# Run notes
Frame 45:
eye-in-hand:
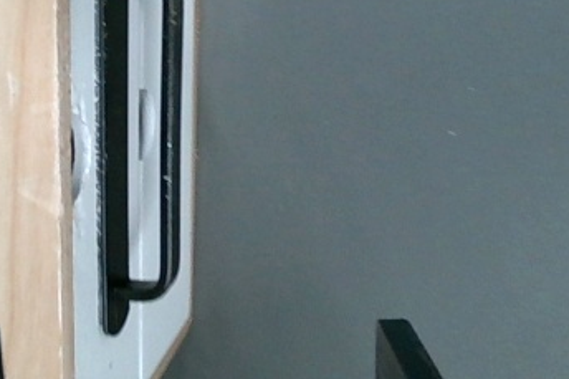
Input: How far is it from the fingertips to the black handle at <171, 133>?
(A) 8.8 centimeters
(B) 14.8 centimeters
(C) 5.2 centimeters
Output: (B) 14.8 centimeters
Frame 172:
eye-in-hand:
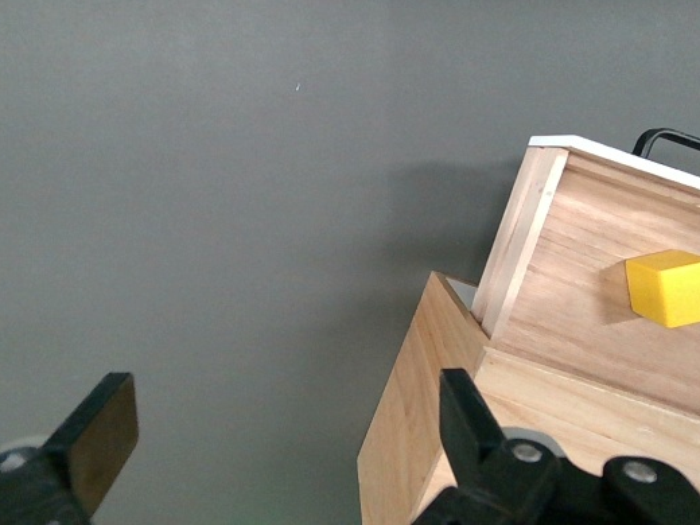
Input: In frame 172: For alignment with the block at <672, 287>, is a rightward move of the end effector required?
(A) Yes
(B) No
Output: (A) Yes
